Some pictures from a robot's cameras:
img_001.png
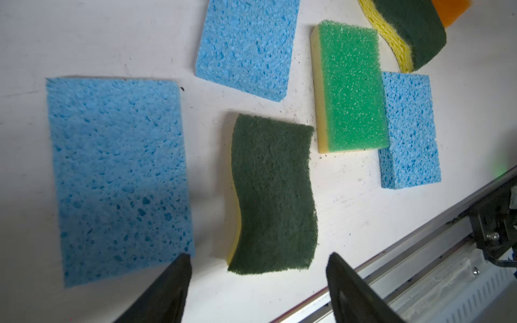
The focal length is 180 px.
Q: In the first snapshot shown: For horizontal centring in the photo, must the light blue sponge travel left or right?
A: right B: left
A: A: right
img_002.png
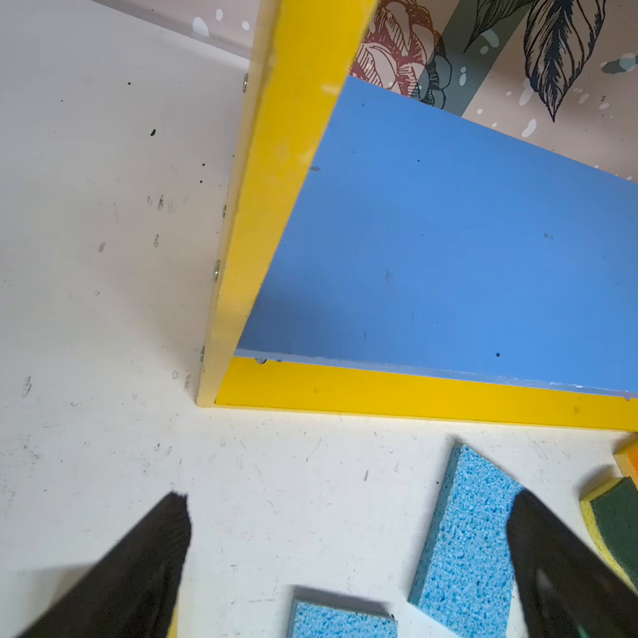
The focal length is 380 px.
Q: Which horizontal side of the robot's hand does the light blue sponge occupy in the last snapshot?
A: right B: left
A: A: right
